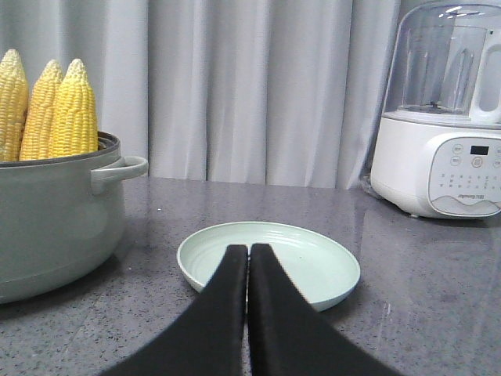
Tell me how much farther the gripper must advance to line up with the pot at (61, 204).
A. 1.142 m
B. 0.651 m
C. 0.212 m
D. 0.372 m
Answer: C
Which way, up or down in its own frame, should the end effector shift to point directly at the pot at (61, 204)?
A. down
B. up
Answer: A
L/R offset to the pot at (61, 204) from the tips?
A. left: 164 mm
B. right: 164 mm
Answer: A
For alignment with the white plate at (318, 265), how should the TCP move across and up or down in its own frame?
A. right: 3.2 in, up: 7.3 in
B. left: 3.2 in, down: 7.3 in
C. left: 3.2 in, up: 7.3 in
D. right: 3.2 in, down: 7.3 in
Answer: D
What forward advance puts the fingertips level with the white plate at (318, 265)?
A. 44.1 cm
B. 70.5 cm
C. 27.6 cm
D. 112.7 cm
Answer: C
